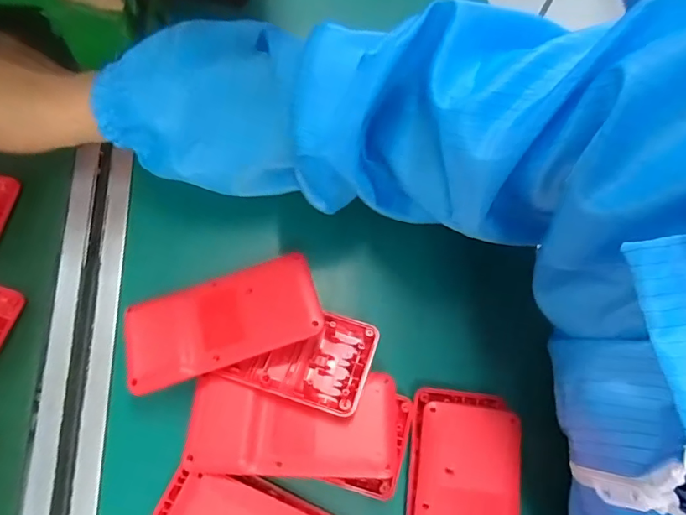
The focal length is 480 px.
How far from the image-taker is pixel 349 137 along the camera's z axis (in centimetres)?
26.2

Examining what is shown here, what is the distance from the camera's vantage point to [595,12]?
1157 millimetres

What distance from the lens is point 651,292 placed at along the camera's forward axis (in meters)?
0.163

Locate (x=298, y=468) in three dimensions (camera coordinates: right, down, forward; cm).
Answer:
(-2.5, 11.8, 26.9)

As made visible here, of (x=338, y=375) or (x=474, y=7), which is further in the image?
(x=338, y=375)

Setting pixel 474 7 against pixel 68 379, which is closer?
pixel 474 7

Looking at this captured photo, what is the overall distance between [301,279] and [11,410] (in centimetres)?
19.3

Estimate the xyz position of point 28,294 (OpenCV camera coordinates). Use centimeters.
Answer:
(-20.6, 2.4, 31.5)

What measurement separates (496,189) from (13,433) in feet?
1.027

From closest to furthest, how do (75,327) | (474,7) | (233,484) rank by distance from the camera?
(474,7), (233,484), (75,327)

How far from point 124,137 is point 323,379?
20.1cm

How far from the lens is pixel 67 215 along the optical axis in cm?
33.7

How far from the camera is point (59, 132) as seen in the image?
32.0 centimetres

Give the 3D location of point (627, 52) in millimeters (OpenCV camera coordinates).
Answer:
(109, -79, 184)

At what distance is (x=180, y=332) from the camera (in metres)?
0.293

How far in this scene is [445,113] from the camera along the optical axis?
0.750 feet

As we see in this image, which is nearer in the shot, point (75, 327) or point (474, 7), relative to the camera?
point (474, 7)

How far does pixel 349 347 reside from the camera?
1.000ft

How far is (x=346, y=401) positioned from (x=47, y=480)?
182 millimetres

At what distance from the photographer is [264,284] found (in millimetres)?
307

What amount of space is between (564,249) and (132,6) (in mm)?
284

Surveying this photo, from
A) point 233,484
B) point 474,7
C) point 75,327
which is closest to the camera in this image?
point 474,7

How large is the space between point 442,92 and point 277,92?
0.101 m
